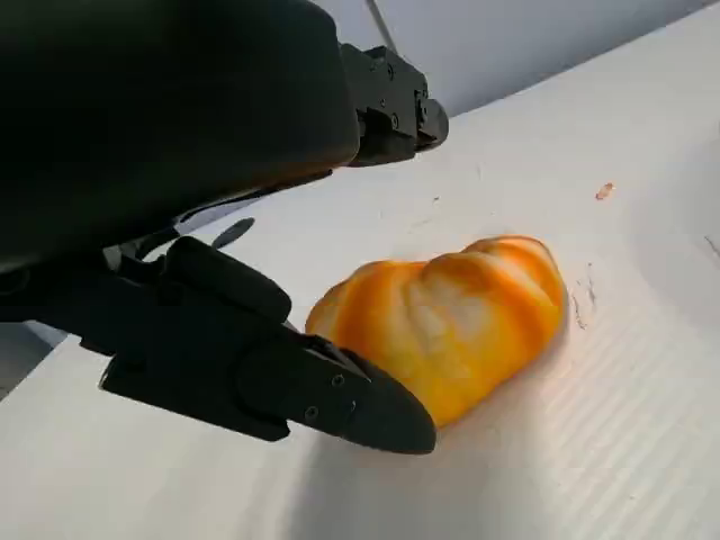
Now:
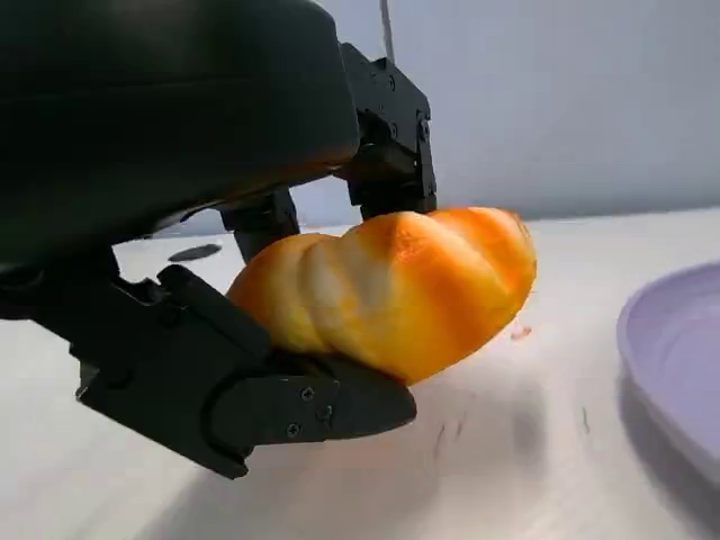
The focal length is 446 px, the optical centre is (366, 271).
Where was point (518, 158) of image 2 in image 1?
[522, 23]
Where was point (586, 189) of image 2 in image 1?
[604, 29]
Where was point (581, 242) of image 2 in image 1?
[619, 88]
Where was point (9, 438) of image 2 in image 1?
[178, 455]
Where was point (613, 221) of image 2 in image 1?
[645, 52]
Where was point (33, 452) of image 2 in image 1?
[206, 460]
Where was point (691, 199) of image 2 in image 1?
out of view
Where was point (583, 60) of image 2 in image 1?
out of view
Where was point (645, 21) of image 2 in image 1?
out of view
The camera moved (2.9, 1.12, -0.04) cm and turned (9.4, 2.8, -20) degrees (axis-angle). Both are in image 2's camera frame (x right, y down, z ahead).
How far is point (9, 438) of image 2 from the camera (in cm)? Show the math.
Same point in image 1: (178, 455)
Lens distortion: small
With the camera's turn undone = (178, 455) rotated by (-9.4, -2.8, 20) degrees = (66, 462)
Disparity in x = 66 - 9 = 57 px
Pixels from centre = 66 - 366 = -300 px
Depth = (focal length × move right - pixels from centre × move ahead) / disparity = (446 × 2.9 - (-300) × (-0.04)) / 57 = (1293.4 - 12) / 57 = 1281.4 / 57 = 22.5 cm
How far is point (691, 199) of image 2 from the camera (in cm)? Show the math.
Same point in image 1: out of view, so can't triangulate
Estimated depth ≈ 38.2 cm
